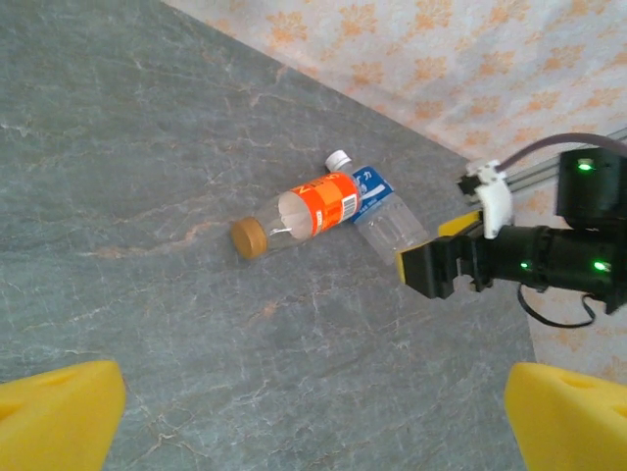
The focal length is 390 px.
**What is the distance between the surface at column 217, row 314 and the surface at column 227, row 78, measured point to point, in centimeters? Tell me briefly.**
28.5 cm or so.

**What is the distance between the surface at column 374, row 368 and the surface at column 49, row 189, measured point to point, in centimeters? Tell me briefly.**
39.0 cm or so.

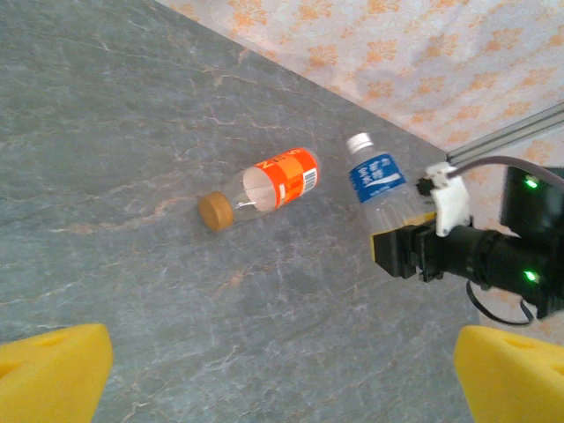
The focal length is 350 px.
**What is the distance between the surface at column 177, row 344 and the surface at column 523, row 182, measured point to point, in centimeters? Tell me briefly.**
35.2 cm or so.

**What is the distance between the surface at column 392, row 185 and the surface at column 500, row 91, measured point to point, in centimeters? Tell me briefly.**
41.9 cm or so.

